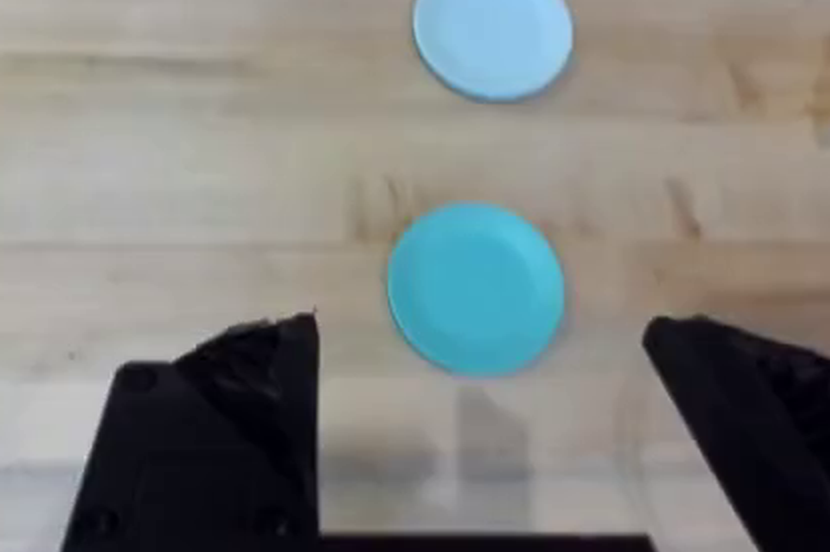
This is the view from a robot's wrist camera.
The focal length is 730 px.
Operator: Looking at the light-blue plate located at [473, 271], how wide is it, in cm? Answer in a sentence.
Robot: Side to side, the width of the light-blue plate located at [473, 271] is about 11.3cm.
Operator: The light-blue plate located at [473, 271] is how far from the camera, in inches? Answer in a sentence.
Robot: The light-blue plate located at [473, 271] sits 18.7in from the camera.
